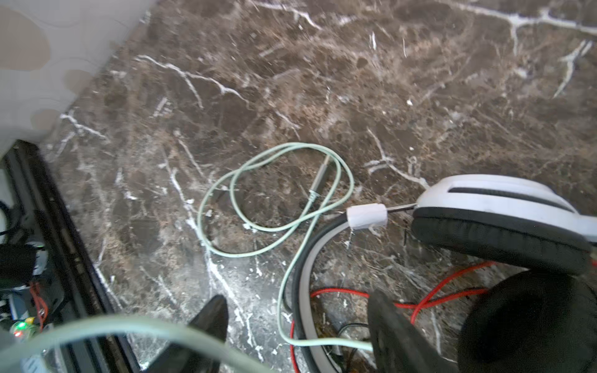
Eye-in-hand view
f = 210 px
**Question:** To centre the flat-lying ear cup at 517,241 in view, should the wrist camera pan left or right?
**Answer:** right

**Question:** If the items were numbered upward starting from the bottom of the picture, which of the flat-lying ear cup at 517,241 or the earcup at 539,328 gets the smaller number?
**Answer:** the earcup

**Question:** From the camera's view, does the flat-lying ear cup at 517,241 add to the count of things on the gripper's right side?
**Answer:** yes

